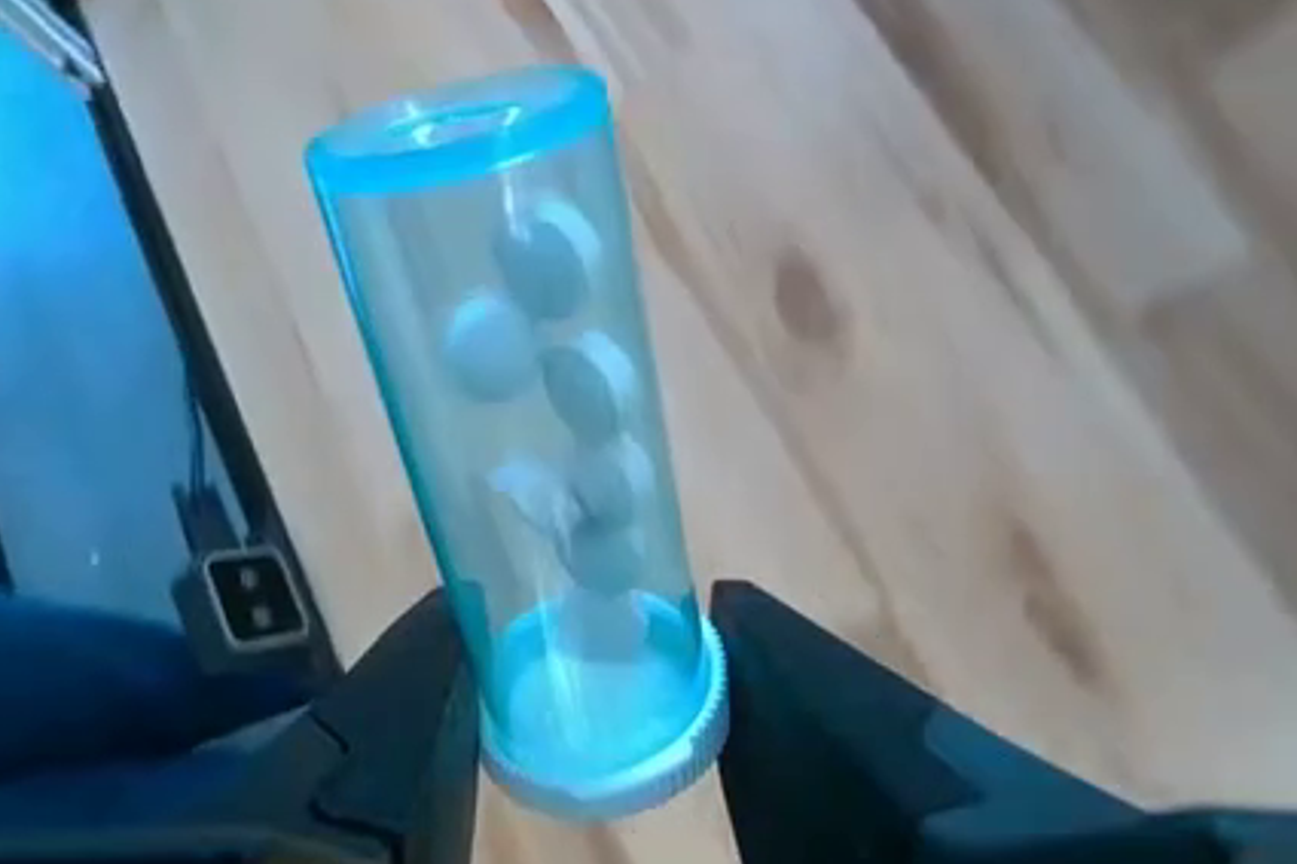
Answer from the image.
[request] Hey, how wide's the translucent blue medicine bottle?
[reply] Approximately 0.9 in.
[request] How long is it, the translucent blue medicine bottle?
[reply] Approximately 2.6 in.
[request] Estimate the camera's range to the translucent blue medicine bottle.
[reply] Approximately 3.0 in.
